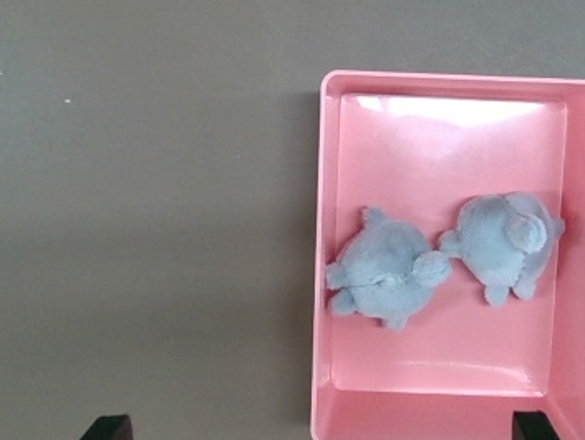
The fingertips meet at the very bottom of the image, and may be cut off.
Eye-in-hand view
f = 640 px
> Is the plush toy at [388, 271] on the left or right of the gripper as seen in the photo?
Right
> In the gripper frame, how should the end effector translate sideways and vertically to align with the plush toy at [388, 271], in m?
Right by 0.035 metres; down by 0.057 metres
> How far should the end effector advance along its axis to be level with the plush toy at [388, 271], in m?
Around 0.395 metres
